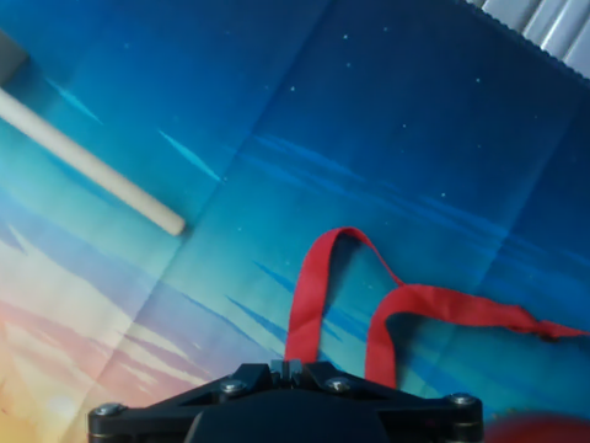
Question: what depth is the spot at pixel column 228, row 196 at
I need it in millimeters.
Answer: 429

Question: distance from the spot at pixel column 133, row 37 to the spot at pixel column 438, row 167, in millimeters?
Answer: 256

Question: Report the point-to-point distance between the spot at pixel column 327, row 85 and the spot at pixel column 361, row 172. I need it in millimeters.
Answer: 73

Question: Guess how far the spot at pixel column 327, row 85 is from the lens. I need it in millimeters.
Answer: 434

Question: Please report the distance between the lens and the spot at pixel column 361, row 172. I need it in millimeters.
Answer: 435

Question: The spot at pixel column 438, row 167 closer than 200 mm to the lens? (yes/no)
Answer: No.

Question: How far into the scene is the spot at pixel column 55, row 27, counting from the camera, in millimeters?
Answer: 421

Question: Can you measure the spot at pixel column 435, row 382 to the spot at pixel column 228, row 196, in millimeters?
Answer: 217

